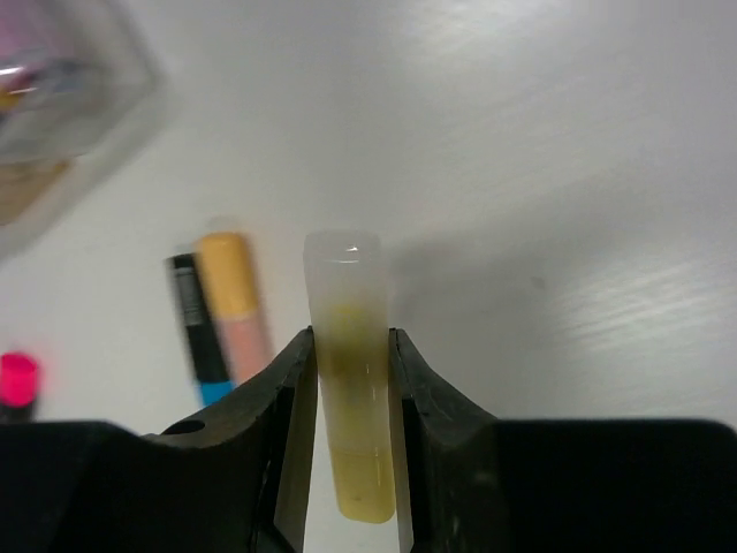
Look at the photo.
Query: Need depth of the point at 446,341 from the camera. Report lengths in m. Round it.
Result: The camera is 0.22 meters from the point at 446,341.
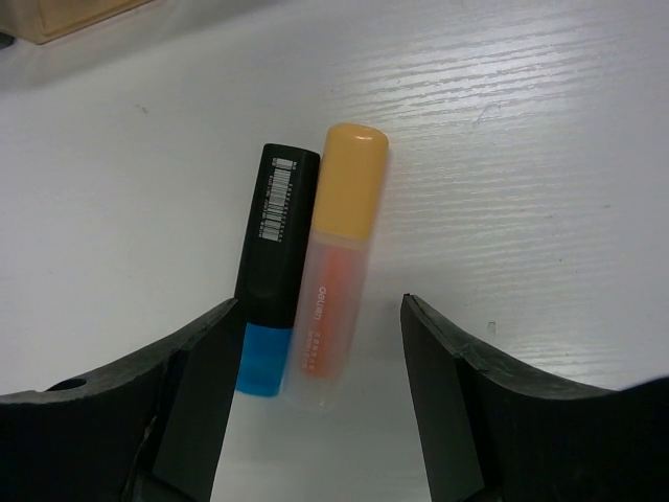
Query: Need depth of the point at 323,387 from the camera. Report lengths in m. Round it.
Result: The camera is 0.17 meters from the point at 323,387.
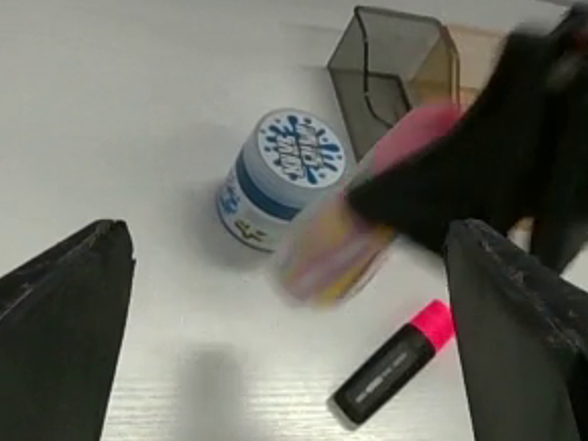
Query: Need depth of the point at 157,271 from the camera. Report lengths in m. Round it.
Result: The camera is 0.48 meters from the point at 157,271.
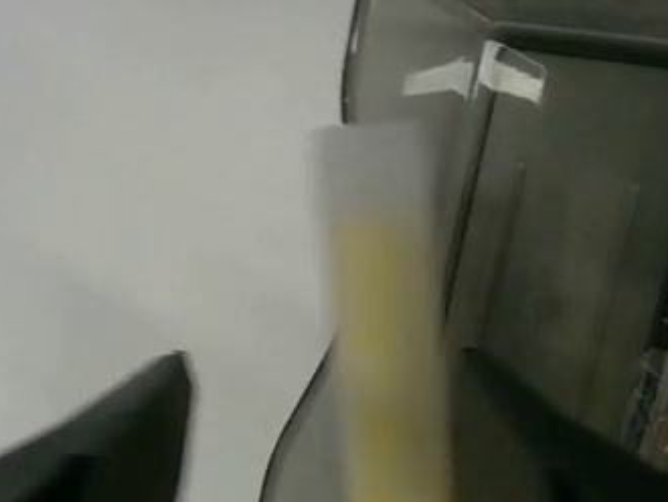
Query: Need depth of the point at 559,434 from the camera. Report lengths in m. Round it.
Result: The camera is 0.10 meters from the point at 559,434.
